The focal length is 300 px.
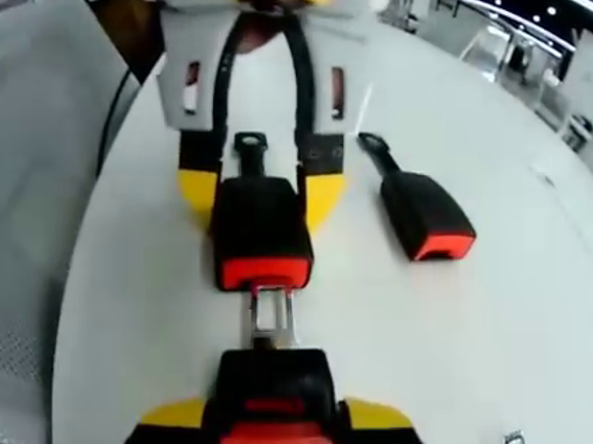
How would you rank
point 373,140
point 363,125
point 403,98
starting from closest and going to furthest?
point 373,140
point 363,125
point 403,98

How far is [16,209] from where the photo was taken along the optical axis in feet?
0.42

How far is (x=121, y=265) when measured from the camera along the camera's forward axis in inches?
6.00

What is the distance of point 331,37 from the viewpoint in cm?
11.3

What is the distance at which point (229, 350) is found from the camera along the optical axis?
11.9cm

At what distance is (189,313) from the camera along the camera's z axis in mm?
140

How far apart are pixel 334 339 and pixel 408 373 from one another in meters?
0.05

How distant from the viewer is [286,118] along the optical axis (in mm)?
294

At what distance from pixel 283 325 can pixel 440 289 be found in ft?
0.35

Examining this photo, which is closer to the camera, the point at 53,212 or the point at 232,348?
the point at 232,348

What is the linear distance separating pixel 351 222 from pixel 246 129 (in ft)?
0.46

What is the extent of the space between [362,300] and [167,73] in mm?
155

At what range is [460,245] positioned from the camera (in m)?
0.18

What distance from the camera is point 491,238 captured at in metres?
0.22

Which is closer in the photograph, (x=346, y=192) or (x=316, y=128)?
(x=316, y=128)

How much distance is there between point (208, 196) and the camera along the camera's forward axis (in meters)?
0.16

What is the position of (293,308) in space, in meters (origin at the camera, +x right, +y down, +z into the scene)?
(-0.001, 0.045, 0.151)

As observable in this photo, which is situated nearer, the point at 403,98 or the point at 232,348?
the point at 232,348

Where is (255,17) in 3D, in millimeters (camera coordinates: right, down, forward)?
(-17, -106, 125)

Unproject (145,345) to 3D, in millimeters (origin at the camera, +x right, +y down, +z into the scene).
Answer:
(-75, 60, 124)

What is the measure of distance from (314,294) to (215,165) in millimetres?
87

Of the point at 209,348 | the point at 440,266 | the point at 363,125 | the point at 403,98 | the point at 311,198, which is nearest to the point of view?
the point at 209,348

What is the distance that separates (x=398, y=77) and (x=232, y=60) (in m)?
0.48
